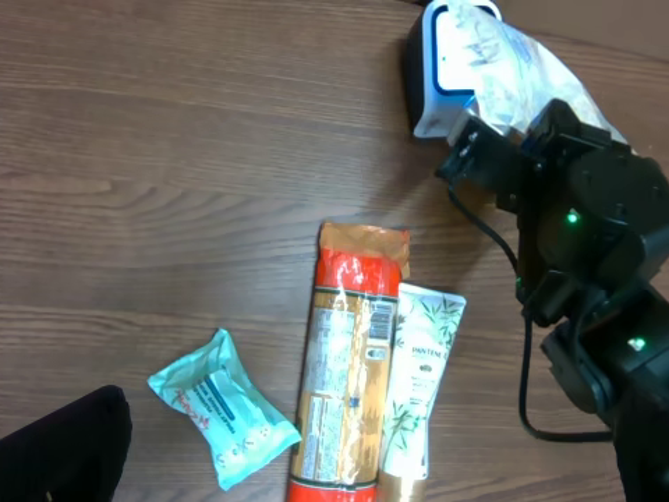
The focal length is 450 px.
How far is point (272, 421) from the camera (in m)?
0.423
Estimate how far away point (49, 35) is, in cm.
44.0
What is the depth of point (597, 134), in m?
0.335
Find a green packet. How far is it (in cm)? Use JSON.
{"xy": [202, 385], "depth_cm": 40.4}
